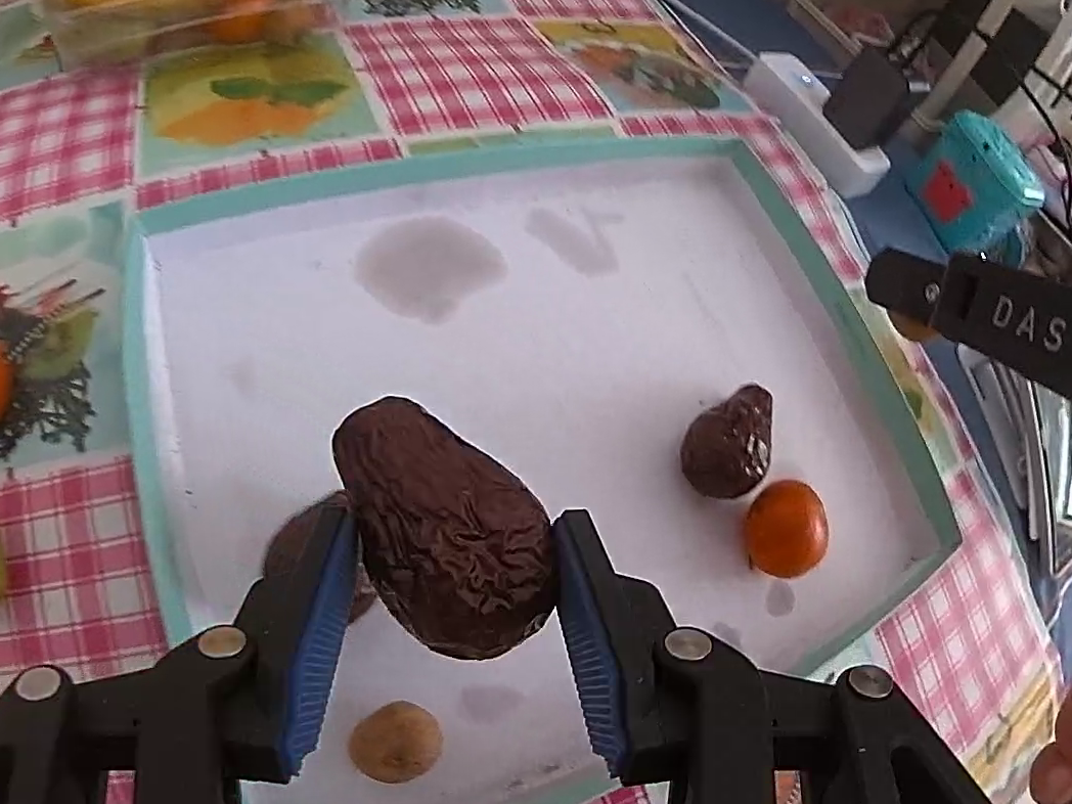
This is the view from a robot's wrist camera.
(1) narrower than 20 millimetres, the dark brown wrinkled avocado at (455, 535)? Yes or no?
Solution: no
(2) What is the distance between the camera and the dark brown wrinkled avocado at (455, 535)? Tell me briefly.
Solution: Roughly 106 millimetres.
